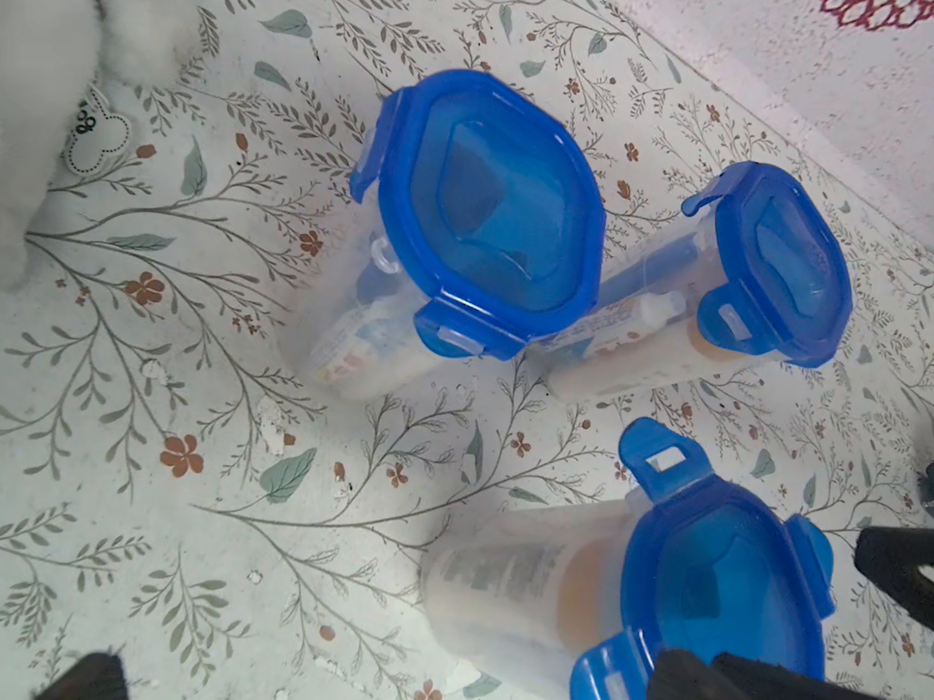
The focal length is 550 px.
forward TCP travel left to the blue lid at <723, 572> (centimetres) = 6.0
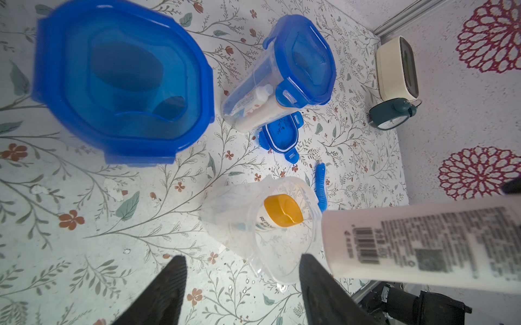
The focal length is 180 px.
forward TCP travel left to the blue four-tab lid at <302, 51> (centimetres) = 15.0
